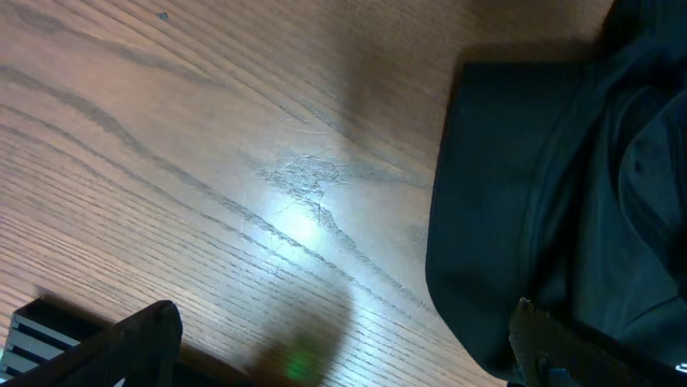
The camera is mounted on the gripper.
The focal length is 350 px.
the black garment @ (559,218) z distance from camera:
22 centimeters.
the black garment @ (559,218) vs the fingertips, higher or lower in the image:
Higher.
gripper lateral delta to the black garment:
Right: 14 centimeters.
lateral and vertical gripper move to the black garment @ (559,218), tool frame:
Right: 14 centimeters, then down: 4 centimeters.
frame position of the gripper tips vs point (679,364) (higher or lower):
Higher.
